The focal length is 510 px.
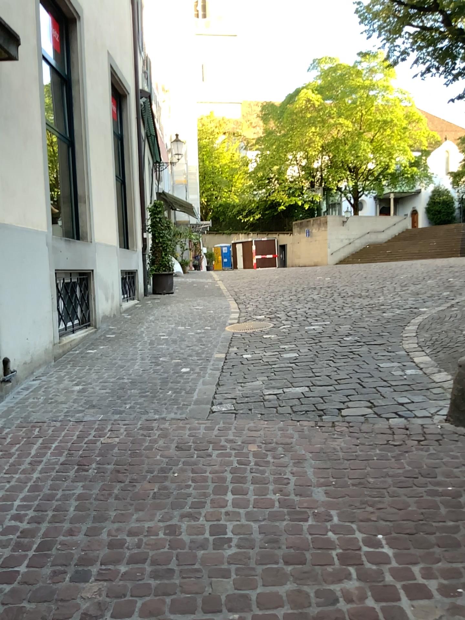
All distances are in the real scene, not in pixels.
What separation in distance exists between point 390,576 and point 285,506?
2.10 feet

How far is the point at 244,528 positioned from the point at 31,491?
4.02ft

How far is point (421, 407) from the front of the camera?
12.9ft

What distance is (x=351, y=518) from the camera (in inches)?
94.6

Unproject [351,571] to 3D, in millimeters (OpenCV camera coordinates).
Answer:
(475, 1064, 2035)

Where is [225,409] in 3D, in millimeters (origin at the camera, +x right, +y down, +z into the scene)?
(-49, 838, 4055)

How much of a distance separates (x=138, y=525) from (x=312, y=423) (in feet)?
5.22

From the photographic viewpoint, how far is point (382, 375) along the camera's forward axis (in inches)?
179

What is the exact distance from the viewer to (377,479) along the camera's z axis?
2764 millimetres

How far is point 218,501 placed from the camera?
2609 mm

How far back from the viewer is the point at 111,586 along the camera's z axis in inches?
79.3

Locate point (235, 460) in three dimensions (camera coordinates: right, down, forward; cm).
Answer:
(2, 94, 308)

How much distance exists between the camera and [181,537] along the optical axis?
2.31m

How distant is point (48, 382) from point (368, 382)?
2.84 meters

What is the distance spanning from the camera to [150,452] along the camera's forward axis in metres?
3.23

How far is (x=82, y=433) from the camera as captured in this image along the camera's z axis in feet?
11.7

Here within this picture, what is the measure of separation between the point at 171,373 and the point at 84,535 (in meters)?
2.59
